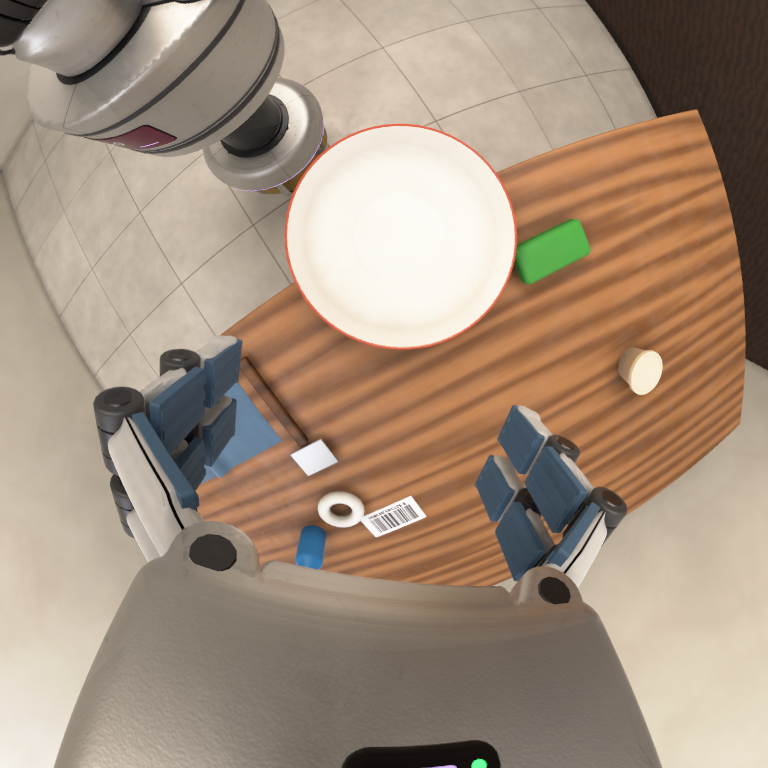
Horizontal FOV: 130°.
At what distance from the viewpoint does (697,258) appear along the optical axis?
1.464 ft

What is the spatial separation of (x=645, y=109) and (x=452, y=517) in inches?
76.60

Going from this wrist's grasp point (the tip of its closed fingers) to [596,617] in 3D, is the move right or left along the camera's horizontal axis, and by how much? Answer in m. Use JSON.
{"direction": "right", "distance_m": 0.046}

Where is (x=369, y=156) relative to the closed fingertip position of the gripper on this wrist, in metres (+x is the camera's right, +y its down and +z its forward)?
(-0.013, -0.318, 0.233)

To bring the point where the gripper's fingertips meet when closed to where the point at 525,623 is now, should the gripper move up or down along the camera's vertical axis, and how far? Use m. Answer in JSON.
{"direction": "down", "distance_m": 0.023}

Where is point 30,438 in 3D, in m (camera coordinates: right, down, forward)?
(-1.487, 0.229, 0.858)

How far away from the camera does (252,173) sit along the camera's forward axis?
729 mm

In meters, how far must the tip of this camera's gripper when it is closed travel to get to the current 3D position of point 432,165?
0.40

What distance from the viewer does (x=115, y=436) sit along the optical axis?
6.4cm

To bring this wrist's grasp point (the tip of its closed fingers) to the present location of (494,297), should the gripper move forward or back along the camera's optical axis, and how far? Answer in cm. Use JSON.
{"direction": "forward", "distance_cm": 28.0}

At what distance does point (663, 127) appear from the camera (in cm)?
34.6

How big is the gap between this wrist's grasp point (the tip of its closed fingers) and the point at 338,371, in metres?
0.39

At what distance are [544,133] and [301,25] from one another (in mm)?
1086

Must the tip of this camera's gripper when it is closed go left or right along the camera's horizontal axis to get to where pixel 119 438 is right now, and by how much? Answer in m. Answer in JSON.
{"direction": "left", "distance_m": 0.057}

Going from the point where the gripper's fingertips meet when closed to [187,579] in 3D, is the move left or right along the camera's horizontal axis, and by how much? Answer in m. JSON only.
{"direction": "left", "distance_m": 0.021}

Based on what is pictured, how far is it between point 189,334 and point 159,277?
0.953 feet

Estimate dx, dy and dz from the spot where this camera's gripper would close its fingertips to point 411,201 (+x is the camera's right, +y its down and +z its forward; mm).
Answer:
(44, -268, 274)

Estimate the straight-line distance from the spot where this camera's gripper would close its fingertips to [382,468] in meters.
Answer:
0.47

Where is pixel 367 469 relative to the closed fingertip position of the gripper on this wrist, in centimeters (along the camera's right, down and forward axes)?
(-2.4, 13.8, 45.4)

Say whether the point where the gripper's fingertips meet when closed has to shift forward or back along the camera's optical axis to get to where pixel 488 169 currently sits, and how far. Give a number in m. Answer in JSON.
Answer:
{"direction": "forward", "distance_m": 0.212}
